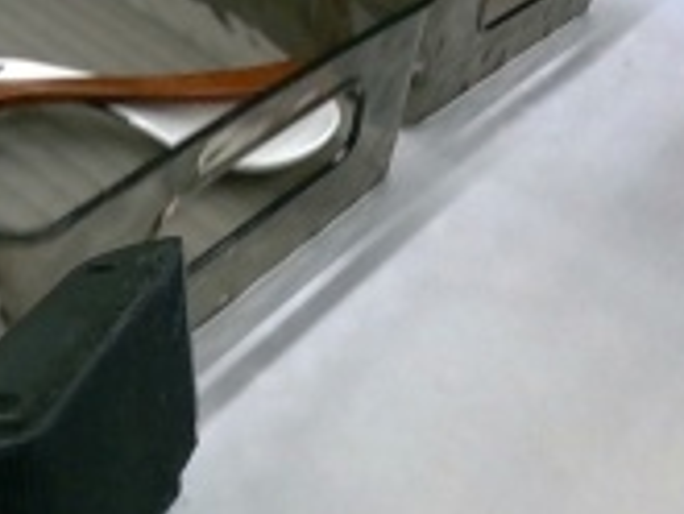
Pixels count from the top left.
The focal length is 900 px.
### What is the depth value of the spot at pixel (677, 217), in inches? Roughly is fine. Say it as you would aloud.
Thirteen inches

### What is the depth value of the spot at pixel (225, 375), in inches? Roughly is fine. Say it as you would aloud.
Ten inches

### What is the depth value of the spot at pixel (342, 283), in inches? Roughly is fine. Say it as you would aloud.
Eleven inches

### What is the depth value of the spot at pixel (201, 271), in inches? Roughly is fine. Say it as you would aloud.
Ten inches

